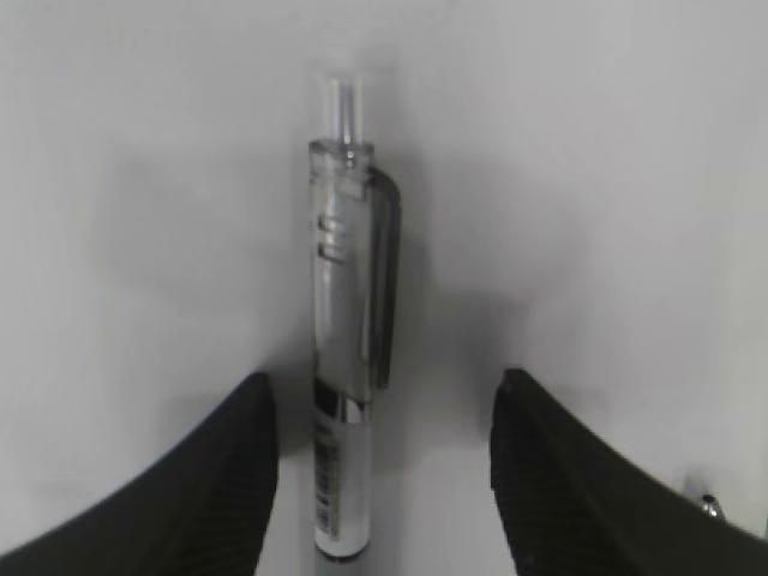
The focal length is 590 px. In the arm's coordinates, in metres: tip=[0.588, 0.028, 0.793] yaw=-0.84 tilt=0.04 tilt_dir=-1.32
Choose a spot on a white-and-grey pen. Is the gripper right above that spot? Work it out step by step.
White-and-grey pen: pixel (355, 201)
Where the gripper would land: (380, 389)
Error right in the picture ≈ -0.005 m
Error up in the picture ≈ 0.042 m
Picture right, in the arm's axes = (cos(yaw), sin(yaw)) = (cos(-0.84), sin(-0.84)) = (0.667, -0.745)
Picture up, in the arm's axes = (-sin(yaw), cos(yaw)) = (0.745, 0.667)
Move = error right · picture right + error up · picture up = -0.005 · (0.667, -0.745) + 0.042 · (0.745, 0.667) = (0.028, 0.032) m
Target = tip + move = (0.588, 0.028) + (0.028, 0.032) = (0.616, 0.060) m
Distance to move = √(0.028² + 0.032²) = 0.043 m
Lined up (within 0.02 m)? 0.043 ≥ 0.02, so no
